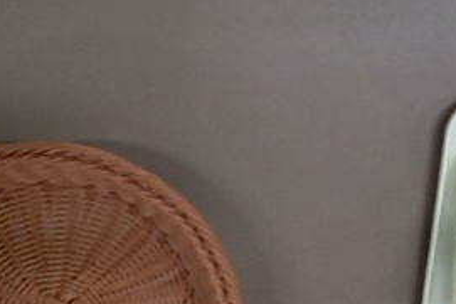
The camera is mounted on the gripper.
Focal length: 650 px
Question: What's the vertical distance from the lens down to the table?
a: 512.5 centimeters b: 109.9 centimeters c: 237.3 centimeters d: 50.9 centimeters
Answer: d

